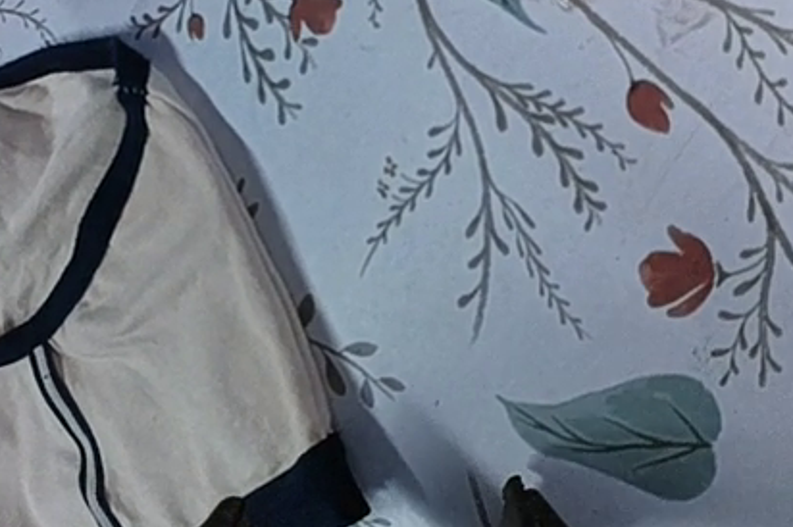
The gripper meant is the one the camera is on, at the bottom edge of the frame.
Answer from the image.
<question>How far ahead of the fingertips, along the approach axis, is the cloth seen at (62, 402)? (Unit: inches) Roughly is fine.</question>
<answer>2in</answer>
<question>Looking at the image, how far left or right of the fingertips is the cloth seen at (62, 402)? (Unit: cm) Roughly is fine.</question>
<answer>left: 8cm</answer>
